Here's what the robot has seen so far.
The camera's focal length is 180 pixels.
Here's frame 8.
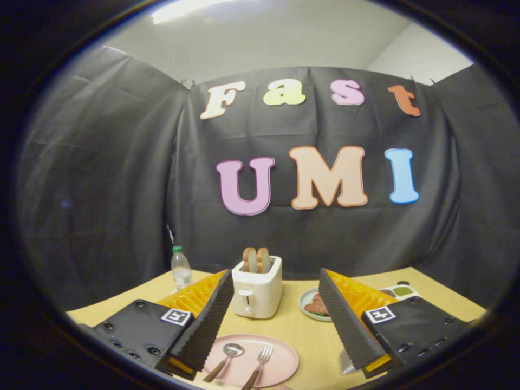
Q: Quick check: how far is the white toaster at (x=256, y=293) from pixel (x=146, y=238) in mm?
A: 770
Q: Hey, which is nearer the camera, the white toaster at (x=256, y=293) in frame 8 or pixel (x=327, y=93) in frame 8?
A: white toaster at (x=256, y=293) in frame 8
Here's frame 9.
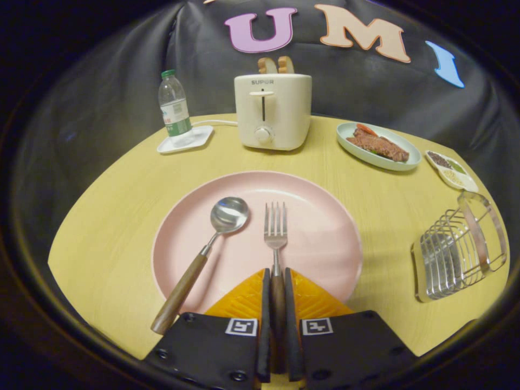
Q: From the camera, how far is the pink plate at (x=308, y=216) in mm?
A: 203
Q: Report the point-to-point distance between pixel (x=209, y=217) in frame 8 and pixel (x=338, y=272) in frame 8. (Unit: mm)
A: 724
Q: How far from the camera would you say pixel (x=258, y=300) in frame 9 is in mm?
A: 91
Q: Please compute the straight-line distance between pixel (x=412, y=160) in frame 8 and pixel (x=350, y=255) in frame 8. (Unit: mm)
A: 644
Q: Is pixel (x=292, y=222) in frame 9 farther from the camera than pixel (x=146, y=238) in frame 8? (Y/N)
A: N.
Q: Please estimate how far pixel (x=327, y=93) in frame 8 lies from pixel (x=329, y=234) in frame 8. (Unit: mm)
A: 868
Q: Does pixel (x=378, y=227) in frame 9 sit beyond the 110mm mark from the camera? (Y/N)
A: Y.
